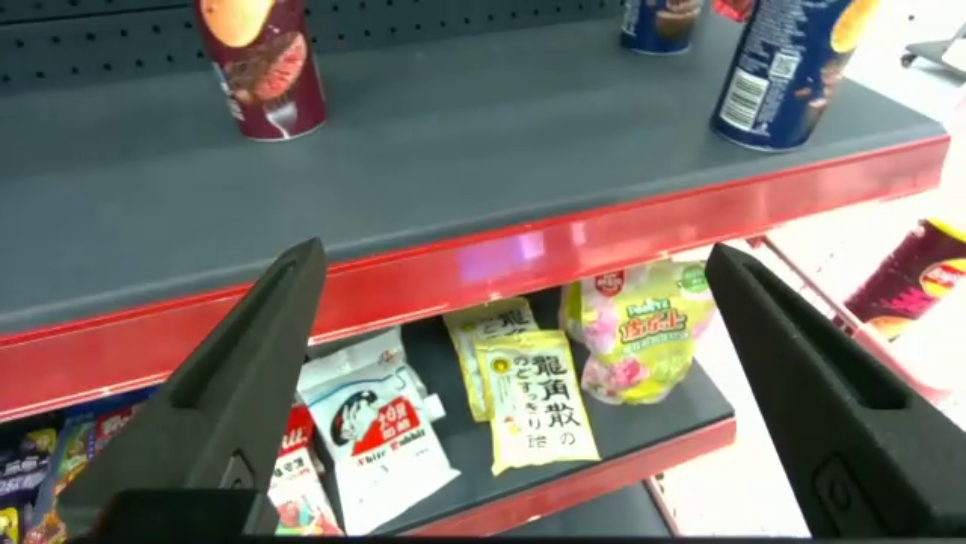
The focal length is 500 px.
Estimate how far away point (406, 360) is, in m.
0.708
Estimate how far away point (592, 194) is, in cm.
29.1
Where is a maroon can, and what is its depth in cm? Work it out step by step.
Location: (252, 29)
Edges: (217, 75), (311, 54)
Apparent span = √((311 - 217)² + (75 - 54)²) = 96 px
Real span ≈ 6.2 cm
Depth = focal length · real span / apparent span = 500 · 6.2 / 96 = 32.3 cm
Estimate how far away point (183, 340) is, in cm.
24.6
